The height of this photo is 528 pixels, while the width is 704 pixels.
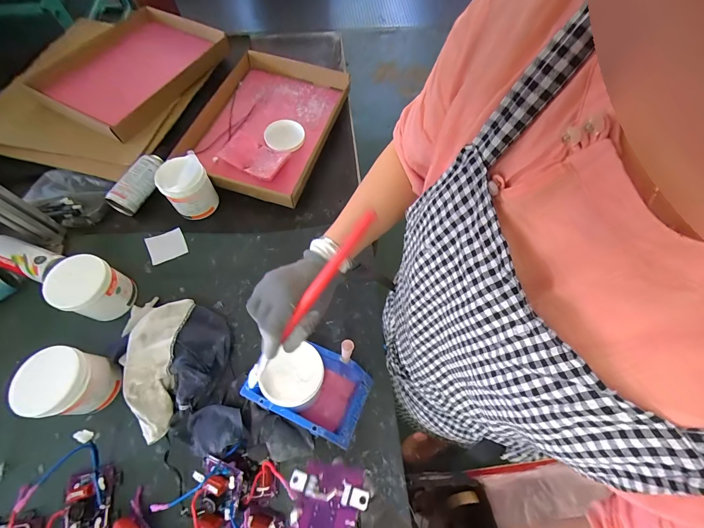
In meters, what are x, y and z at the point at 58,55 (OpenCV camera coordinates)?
(-0.839, -0.597, 0.885)

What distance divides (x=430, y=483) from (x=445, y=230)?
2.785ft

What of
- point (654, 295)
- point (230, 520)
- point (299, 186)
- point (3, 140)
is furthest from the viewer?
point (3, 140)

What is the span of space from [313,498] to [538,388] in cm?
24.5

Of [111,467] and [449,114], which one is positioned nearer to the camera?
[449,114]

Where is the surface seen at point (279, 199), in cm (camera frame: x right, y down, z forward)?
(-16.0, -14.4, 68.7)

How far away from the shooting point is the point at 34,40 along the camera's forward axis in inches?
37.58

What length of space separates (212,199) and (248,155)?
0.150 metres

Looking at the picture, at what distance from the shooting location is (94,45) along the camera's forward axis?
88.4 centimetres

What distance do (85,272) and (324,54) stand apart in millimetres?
848

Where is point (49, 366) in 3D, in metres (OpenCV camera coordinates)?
(-0.449, 0.152, 0.460)

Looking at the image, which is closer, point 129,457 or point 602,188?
point 602,188

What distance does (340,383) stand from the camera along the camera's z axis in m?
0.542

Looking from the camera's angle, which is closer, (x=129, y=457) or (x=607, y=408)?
(x=607, y=408)

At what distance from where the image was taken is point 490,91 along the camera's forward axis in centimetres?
20.6

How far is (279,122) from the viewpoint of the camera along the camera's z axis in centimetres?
77.6

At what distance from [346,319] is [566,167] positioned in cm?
47.8

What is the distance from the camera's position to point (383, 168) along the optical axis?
418mm

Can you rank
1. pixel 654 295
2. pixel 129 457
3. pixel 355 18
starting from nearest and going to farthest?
pixel 654 295
pixel 129 457
pixel 355 18

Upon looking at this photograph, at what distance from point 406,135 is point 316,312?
23.1cm

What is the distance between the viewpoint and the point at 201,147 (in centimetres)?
75.7

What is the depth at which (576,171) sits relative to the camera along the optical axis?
0.552 ft

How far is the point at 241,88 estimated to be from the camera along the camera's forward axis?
33.53 inches
